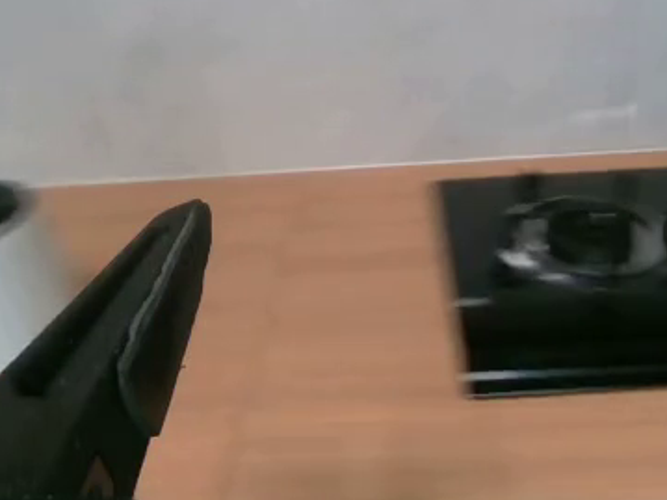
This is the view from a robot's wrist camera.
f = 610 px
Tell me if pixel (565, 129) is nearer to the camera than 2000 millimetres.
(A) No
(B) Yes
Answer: B
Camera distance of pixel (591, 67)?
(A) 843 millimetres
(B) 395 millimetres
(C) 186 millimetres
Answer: A
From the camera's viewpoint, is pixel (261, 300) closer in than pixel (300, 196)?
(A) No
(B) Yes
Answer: B
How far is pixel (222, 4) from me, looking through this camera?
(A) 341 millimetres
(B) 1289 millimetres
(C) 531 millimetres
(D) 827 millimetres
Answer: D
